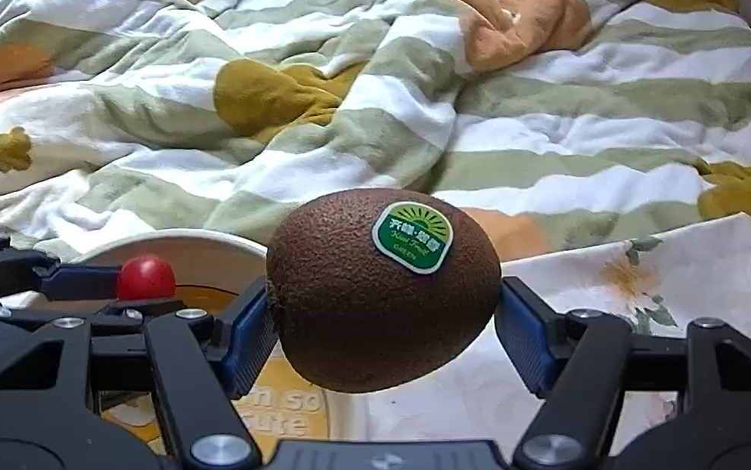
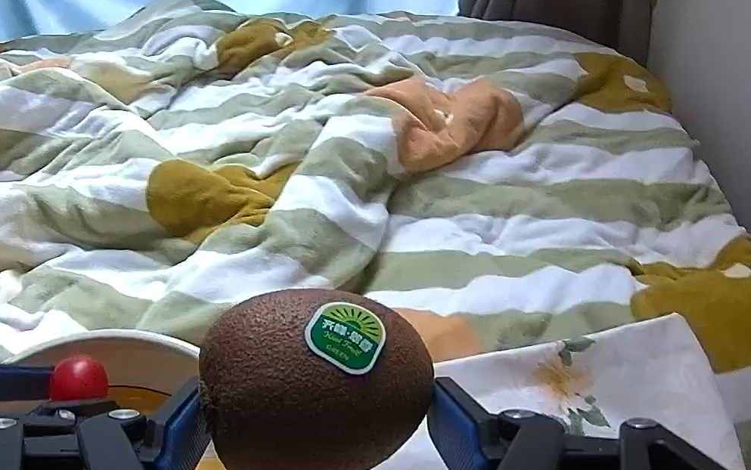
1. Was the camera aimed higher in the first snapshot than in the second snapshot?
no
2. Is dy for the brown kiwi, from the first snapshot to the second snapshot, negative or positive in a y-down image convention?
positive
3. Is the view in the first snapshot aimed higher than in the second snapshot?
no
